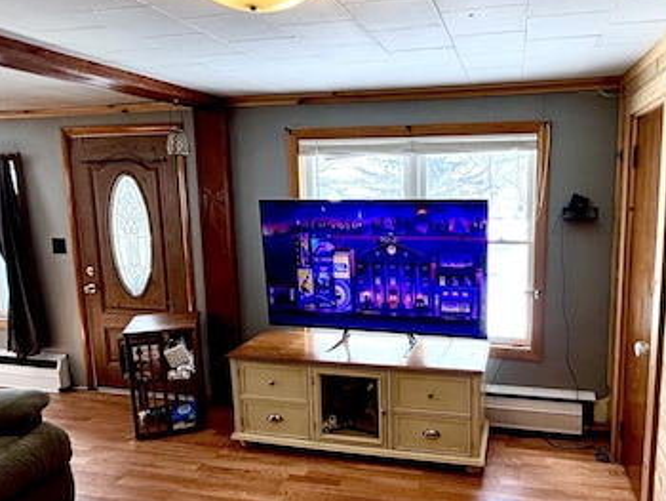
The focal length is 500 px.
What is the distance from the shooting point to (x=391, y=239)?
308 centimetres

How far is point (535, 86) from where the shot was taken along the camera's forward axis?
305 cm

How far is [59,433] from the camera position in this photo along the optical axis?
9.56 feet

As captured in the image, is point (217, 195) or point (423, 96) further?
point (217, 195)

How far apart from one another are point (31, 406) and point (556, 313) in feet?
10.1

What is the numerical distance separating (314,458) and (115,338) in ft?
7.34

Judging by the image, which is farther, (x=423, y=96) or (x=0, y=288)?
(x=0, y=288)

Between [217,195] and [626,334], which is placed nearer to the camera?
[626,334]

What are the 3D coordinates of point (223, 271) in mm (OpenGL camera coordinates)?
(-782, -166, -4039)

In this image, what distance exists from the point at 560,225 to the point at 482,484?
5.48 feet

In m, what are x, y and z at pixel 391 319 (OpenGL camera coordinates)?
(0.40, -0.44, -3.16)

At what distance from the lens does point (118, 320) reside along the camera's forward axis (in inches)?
178

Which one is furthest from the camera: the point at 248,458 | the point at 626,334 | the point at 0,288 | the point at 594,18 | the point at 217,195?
the point at 0,288

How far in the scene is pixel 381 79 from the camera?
307 cm

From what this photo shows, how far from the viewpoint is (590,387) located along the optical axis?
314cm

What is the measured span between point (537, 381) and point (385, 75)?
2.24 metres

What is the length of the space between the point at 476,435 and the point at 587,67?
7.22 feet

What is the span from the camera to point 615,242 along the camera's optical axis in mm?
2946

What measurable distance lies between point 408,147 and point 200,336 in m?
2.18

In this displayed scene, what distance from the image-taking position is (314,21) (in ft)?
6.80

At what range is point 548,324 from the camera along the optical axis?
3.21 m

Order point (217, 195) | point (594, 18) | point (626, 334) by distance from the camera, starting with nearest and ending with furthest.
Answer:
1. point (594, 18)
2. point (626, 334)
3. point (217, 195)

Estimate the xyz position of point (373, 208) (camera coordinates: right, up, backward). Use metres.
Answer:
(0.28, 0.25, -3.10)
